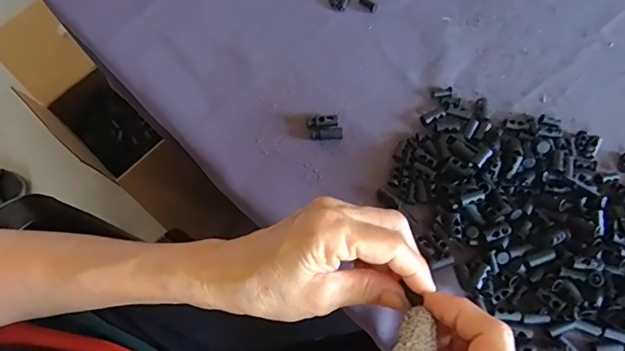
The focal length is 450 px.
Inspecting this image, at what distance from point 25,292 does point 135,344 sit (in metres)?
0.106

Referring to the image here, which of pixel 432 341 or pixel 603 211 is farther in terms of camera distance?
pixel 603 211

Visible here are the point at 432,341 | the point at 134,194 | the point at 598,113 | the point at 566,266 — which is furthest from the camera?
the point at 134,194

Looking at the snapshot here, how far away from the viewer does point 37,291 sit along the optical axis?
259mm

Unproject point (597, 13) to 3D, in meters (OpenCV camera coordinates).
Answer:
(0.253, -0.144, 0.402)

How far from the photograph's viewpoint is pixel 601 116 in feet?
1.195

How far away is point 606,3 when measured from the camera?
0.406 m

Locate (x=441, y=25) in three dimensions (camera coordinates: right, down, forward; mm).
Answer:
(113, -131, 391)

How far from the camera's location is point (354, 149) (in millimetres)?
350

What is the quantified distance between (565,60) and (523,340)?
0.237m

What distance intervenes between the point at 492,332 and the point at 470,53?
0.825 feet

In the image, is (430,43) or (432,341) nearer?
(432,341)

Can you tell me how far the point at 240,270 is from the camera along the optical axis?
0.795 ft

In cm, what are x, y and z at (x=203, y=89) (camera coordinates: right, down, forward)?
(-8.9, -7.0, 36.5)

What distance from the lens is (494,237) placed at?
30.9 centimetres

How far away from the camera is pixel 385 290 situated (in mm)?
260

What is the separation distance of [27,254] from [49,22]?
0.663m

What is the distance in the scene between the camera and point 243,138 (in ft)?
1.142

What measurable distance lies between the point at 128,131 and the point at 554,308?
27.23 inches

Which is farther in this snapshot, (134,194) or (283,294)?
(134,194)

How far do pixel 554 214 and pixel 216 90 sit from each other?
273 mm

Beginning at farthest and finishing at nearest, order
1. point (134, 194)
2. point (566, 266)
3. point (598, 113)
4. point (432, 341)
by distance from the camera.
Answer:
point (134, 194)
point (598, 113)
point (566, 266)
point (432, 341)

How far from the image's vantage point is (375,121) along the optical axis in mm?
358
